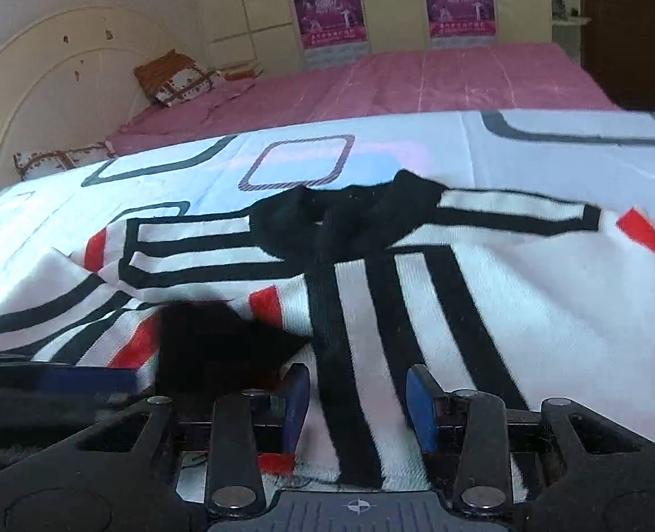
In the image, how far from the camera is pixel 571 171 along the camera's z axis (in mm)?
323

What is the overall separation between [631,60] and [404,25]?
1754 mm

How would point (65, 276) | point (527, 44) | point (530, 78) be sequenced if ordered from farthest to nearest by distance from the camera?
point (527, 44)
point (530, 78)
point (65, 276)

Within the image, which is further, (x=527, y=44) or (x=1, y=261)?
(x=527, y=44)

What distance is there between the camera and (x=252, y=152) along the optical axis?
0.483 meters

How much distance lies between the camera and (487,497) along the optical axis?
0.179ft

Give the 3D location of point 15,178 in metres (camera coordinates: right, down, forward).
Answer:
(-1.051, -0.294, 1.116)

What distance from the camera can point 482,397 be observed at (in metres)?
0.089

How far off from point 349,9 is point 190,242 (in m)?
2.296

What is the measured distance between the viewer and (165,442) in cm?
7.4

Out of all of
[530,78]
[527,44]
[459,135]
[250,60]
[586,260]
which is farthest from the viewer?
[250,60]

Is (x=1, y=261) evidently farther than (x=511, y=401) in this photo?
Yes

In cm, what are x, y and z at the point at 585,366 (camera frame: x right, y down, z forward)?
(12.4, 4.9, 17.3)

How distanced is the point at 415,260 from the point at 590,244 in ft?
0.393

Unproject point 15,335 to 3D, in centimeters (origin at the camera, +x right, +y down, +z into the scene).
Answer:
(-22.9, 4.9, 24.5)

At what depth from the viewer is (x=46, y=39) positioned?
116.4cm

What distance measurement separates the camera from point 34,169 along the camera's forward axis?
1.123m

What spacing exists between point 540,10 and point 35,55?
2.498m

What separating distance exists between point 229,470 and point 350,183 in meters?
0.330

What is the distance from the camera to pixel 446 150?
0.388 m

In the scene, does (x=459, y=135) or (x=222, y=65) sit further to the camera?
(x=222, y=65)

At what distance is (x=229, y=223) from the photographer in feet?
1.168

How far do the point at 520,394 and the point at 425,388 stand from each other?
0.314 feet
